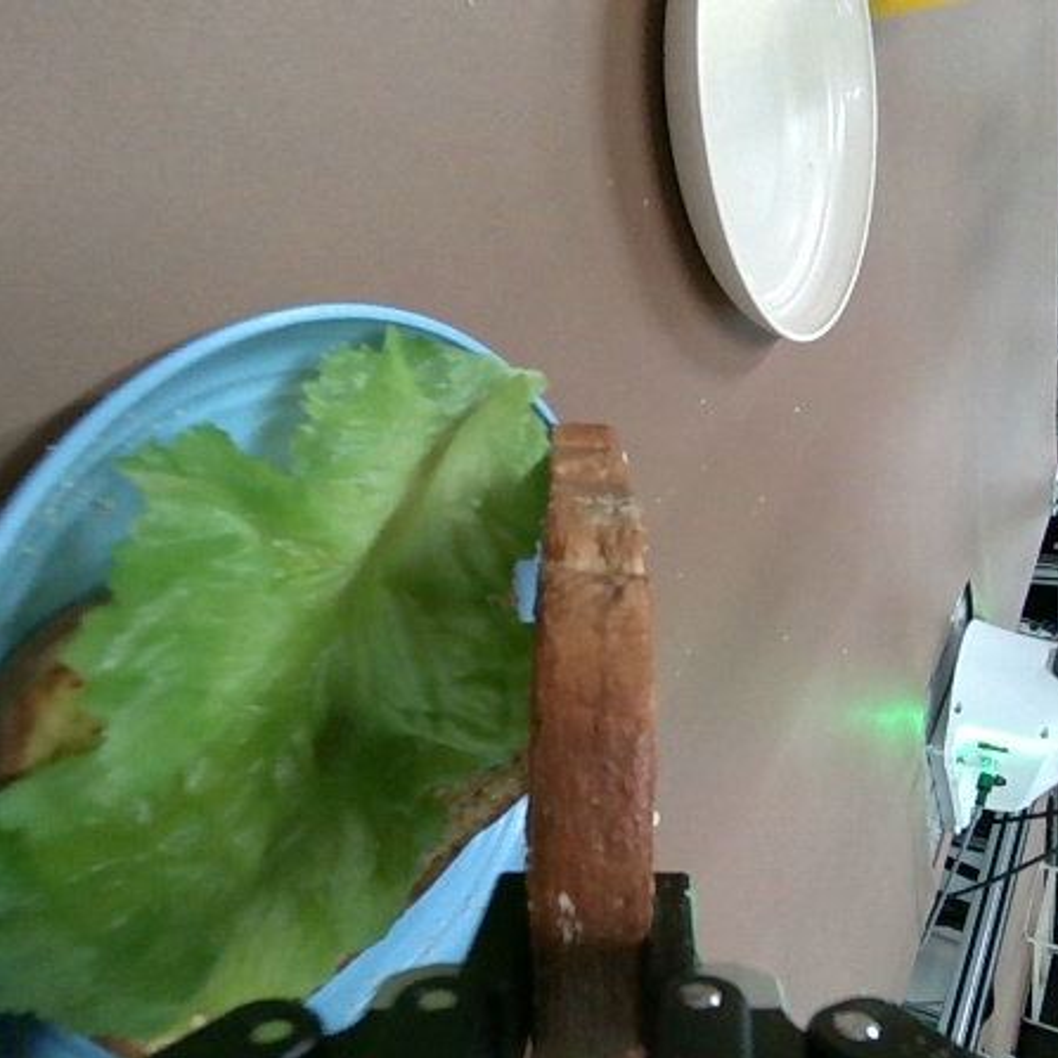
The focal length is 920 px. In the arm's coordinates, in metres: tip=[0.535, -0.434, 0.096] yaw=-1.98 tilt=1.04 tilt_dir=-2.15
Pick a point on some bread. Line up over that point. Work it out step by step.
Bread: pixel (590, 756)
Spot straight below the gripper: (341, 837)
Error right in the picture ≈ -0.020 m (as if seen from straight overhead; perspective puts the point's pixel right of the landing spot)
Error up in the picture ≈ 0.045 m
Picture right, in the arm's axes = (cos(yaw), sin(yaw)) = (cos(-1.98), sin(-1.98)) = (-0.398, -0.917)
Picture up, in the arm's axes = (-sin(yaw), cos(yaw)) = (0.917, -0.398)
Move = error right × picture right + error up × picture up = -0.020 × (-0.398, -0.917) + 0.045 × (0.917, -0.398) = (0.049, 0.000) m
Goal = tip + move = (0.535, -0.434) + (0.049, 0.000) = (0.584, -0.434) m
Distance to move = √(0.049² + 0.000²) = 0.049 m
Lined up already (within 0.02 m)? 0.049 ≥ 0.02, so no
